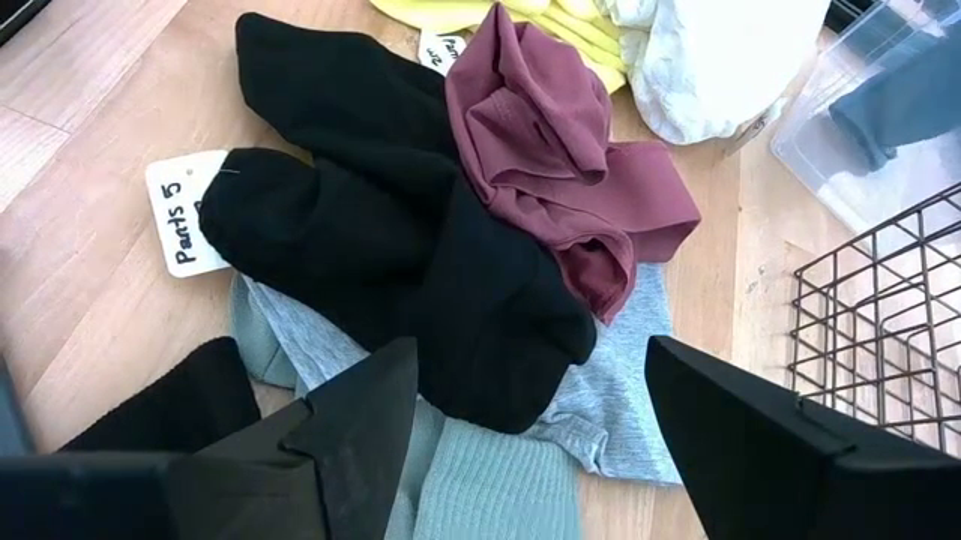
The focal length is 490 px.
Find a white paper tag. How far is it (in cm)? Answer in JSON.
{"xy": [182, 174], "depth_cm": 20.5}
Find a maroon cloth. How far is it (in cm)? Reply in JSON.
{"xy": [559, 179], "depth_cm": 22.3}
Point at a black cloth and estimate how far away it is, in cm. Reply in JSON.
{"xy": [362, 231], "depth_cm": 17.1}
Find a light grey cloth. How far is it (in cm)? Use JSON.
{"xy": [598, 420], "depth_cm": 24.6}
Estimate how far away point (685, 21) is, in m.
0.284
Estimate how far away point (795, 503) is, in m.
0.062
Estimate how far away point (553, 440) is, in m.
0.236
